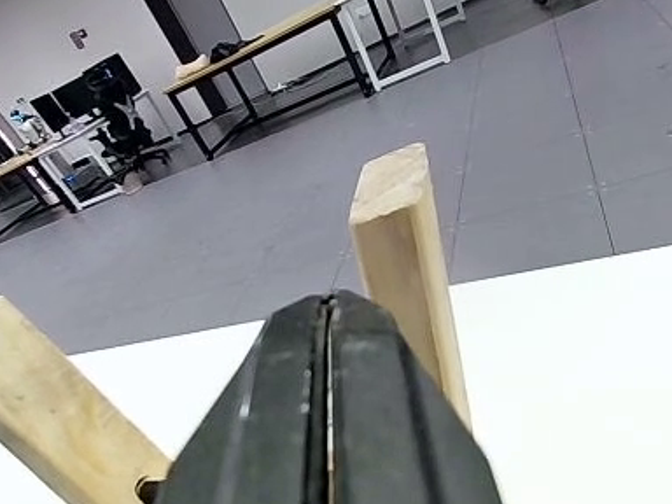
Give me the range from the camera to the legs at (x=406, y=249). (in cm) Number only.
11.4

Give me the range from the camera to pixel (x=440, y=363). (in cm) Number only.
12.4

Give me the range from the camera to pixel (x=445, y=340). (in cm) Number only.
12.4

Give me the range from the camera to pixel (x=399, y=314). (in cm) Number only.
12.0

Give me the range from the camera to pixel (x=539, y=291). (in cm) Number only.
40.9

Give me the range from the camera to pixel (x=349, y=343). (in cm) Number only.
7.3

